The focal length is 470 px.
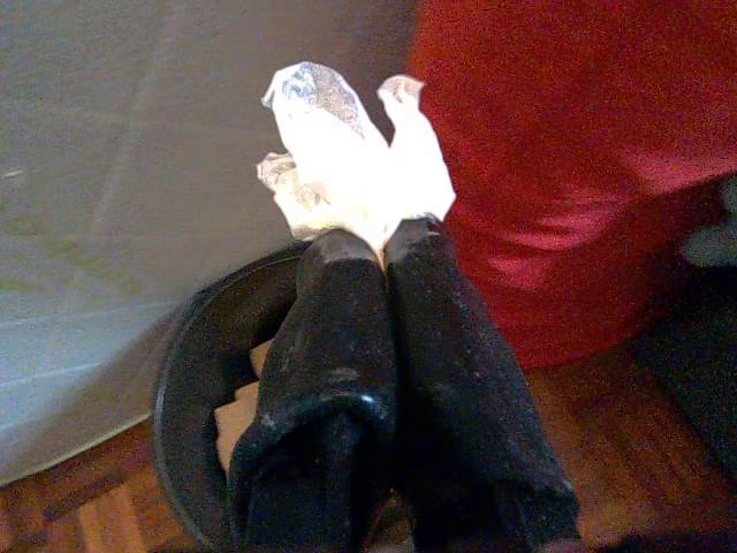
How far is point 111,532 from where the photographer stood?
2.140 ft

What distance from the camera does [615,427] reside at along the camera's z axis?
2.139ft

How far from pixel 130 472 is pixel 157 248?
47.7cm

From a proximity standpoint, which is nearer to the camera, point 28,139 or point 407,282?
point 407,282

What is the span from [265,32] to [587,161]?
0.176 m

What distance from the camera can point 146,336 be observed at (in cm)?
48.5

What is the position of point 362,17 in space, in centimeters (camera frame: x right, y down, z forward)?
(-0.3, -15.1, 27.0)

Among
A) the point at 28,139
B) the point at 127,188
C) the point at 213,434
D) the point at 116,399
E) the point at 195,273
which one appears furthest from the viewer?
the point at 116,399

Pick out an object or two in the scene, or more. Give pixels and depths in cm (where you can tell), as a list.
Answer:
- bin [197, 380]: 49.1 cm
- crumpled white tissue [347, 156]

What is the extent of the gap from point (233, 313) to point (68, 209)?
234 mm

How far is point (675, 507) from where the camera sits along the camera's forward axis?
24.34 inches

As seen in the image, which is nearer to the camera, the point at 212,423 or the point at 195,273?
the point at 195,273

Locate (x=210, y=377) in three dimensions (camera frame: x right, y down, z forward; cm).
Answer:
(-17.3, 11.5, 51.0)

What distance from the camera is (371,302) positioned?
63mm

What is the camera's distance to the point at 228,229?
0.390 m

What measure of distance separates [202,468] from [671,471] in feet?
2.016

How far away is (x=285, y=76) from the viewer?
0.093m

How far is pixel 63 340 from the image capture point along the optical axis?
409mm
